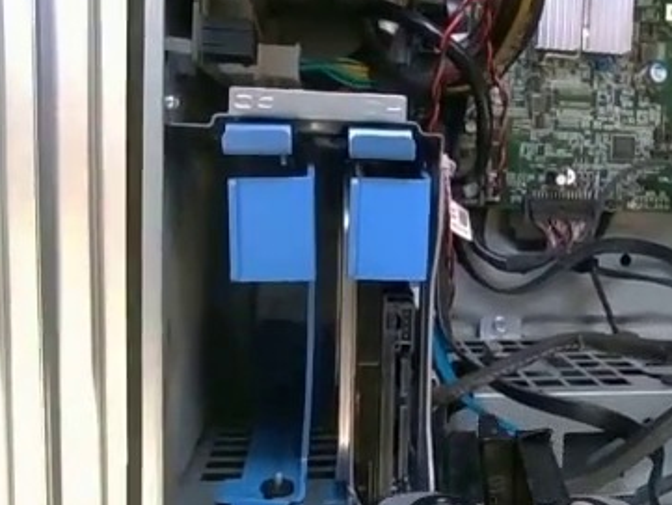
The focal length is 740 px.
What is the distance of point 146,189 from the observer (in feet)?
0.57

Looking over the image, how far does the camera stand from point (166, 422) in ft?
0.61

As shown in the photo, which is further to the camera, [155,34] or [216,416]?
[216,416]

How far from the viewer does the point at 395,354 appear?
0.647 feet

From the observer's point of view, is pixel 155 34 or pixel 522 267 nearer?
pixel 155 34

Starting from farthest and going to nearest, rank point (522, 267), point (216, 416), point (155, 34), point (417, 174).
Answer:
point (522, 267)
point (216, 416)
point (417, 174)
point (155, 34)

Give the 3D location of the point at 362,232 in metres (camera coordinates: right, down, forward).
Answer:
(0.007, -0.005, 0.189)

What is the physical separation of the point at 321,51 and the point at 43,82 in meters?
0.12

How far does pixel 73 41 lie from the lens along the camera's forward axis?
32.8 centimetres

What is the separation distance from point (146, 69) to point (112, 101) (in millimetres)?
170

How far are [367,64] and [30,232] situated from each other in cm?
16.6

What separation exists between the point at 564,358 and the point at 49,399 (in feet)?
0.73

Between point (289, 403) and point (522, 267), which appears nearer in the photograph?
point (289, 403)

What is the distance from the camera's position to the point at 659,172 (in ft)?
1.08

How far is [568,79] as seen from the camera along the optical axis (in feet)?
1.06

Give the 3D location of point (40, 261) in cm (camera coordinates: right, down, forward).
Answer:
(-12.6, 0.4, 33.6)

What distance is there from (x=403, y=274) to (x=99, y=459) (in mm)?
214

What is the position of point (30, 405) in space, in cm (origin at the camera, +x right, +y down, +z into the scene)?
(-13.1, 6.6, 34.1)

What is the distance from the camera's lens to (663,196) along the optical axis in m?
0.33

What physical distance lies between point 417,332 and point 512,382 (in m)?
0.09

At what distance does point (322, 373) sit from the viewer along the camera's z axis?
9.23 inches

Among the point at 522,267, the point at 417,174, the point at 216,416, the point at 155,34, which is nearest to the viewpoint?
the point at 155,34

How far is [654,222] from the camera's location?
0.34 metres
